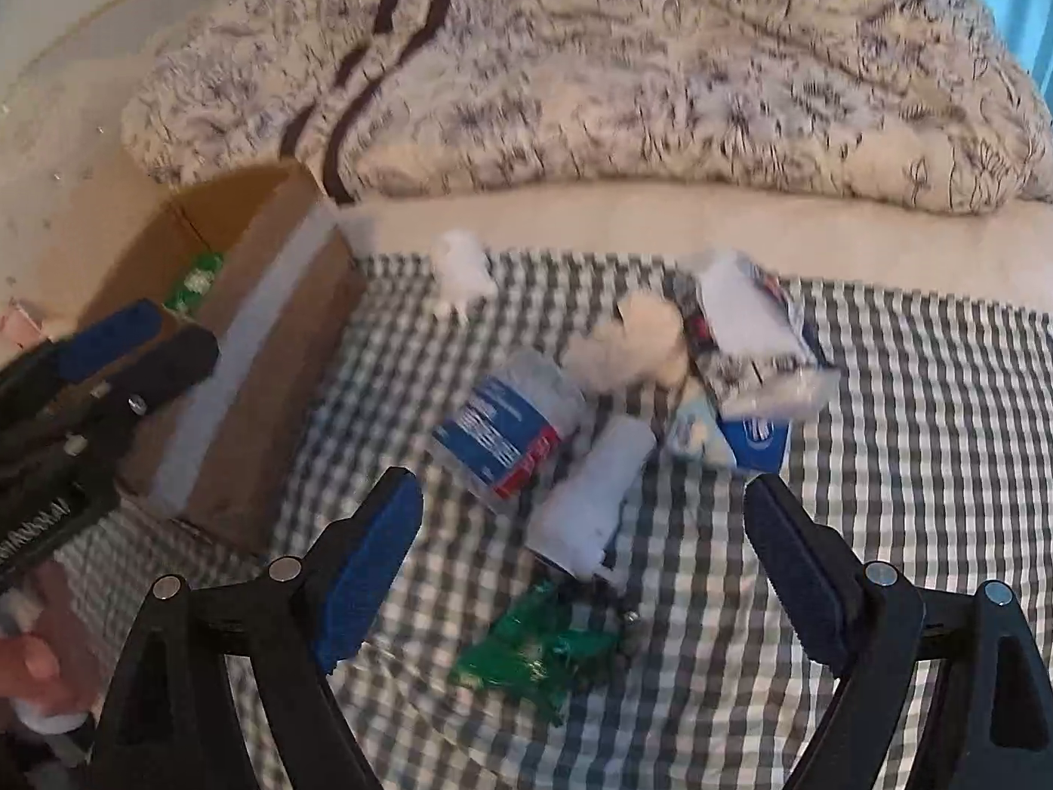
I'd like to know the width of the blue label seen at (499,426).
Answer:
0.050 m
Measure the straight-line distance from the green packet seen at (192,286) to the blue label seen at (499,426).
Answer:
0.352 m
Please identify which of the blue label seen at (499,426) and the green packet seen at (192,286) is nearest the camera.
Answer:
the blue label
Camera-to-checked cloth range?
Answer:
0.246 m
